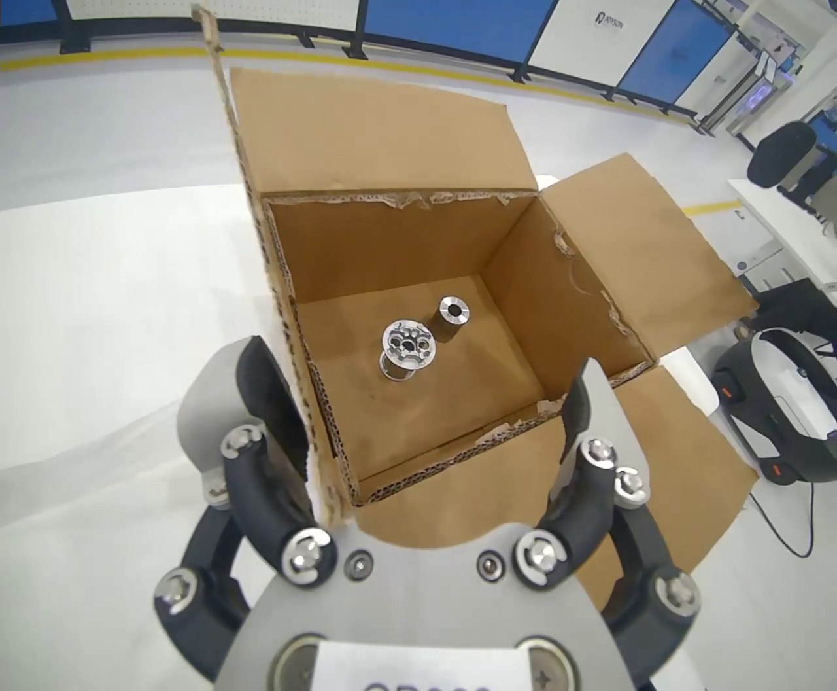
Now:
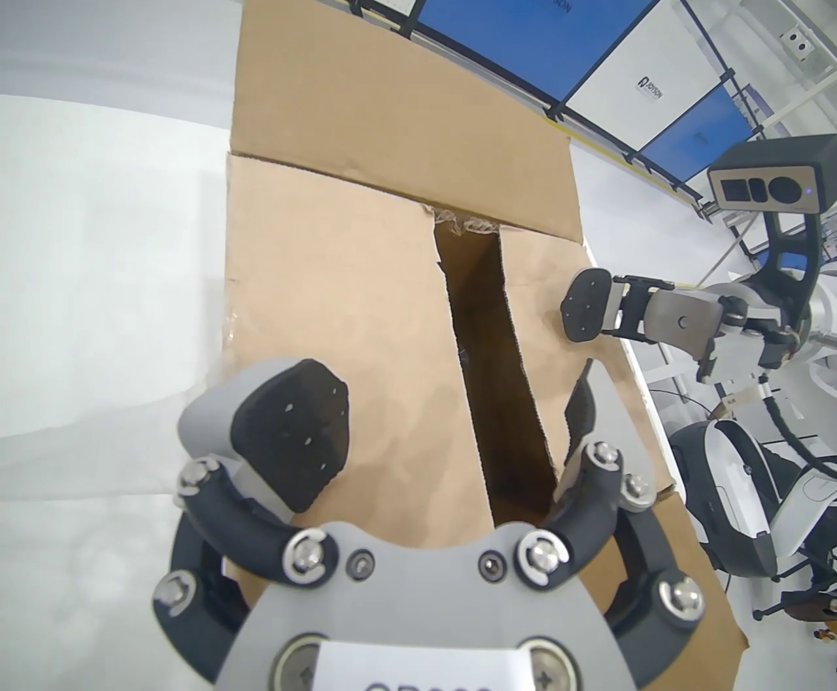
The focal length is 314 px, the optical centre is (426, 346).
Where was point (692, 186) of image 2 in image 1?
[684, 105]
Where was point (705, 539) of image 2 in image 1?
[774, 453]
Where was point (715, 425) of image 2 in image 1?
[760, 337]
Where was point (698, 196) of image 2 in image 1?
[693, 113]
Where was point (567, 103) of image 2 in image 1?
[530, 62]
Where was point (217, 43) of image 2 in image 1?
[196, 113]
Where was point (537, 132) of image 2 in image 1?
[474, 110]
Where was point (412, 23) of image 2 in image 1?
[361, 36]
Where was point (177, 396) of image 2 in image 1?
hidden
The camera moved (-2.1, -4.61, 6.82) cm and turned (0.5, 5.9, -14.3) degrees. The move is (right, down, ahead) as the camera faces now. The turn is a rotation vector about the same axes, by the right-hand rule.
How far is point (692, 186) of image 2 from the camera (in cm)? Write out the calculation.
Same point in image 1: (684, 105)
Lens distortion: too large to triangulate
Depth by eye ≈ 393.5 cm
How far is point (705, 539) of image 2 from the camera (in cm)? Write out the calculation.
Same point in image 1: (774, 453)
Lens distortion: too large to triangulate
Depth by eye ≈ 134.0 cm
